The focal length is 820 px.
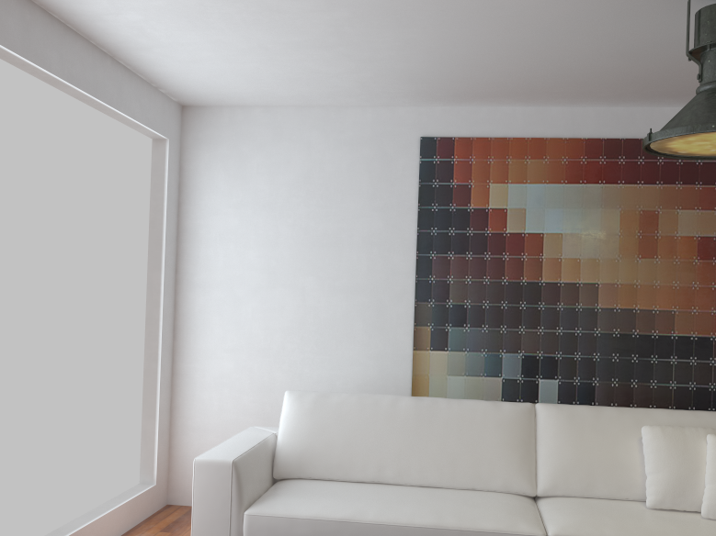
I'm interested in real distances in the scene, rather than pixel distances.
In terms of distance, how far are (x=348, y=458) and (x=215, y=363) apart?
1372 millimetres

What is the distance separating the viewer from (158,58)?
13.6 feet

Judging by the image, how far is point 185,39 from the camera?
12.5 feet

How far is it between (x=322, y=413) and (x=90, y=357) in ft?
9.60

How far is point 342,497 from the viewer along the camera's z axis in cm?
370

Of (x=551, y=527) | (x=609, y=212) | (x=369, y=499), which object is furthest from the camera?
(x=609, y=212)

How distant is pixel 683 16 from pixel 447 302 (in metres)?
2.13

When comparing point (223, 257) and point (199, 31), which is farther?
point (223, 257)

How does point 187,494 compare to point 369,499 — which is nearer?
point 369,499

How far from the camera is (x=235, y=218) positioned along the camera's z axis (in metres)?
5.08

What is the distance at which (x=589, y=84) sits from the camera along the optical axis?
14.3ft

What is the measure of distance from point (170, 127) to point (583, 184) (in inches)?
97.8

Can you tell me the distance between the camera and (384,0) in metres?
3.24

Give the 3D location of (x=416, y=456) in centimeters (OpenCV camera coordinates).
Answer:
(29, 93, 399)

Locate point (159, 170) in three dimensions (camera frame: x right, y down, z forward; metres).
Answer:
(-1.20, -0.59, 4.94)

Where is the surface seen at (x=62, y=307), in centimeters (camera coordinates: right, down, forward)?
(-231, 31, 637)

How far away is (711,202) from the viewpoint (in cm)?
470

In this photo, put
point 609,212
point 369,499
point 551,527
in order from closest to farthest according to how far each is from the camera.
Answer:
point 551,527 → point 369,499 → point 609,212

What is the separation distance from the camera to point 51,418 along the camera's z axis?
20.2ft

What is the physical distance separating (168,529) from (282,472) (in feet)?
3.08

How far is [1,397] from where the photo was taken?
19.9 feet

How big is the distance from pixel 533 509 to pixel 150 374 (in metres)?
2.42

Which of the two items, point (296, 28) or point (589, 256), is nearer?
point (296, 28)
